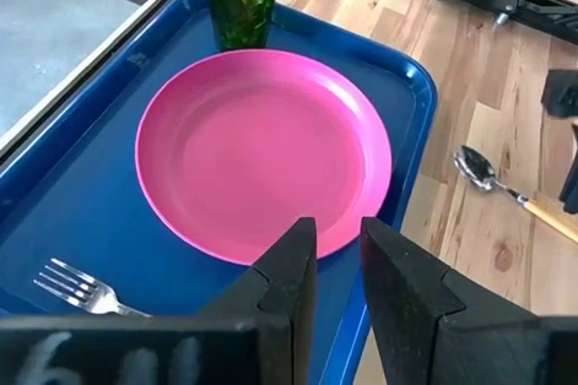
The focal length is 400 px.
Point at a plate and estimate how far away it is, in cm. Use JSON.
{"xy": [263, 147], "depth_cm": 42.5}
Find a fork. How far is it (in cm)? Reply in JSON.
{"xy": [61, 280], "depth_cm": 33.7}
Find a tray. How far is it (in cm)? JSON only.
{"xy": [61, 207], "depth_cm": 36.8}
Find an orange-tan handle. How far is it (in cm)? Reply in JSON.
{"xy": [563, 226], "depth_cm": 44.0}
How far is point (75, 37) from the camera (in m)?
1.557
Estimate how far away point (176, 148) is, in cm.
40.1
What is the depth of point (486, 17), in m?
0.618
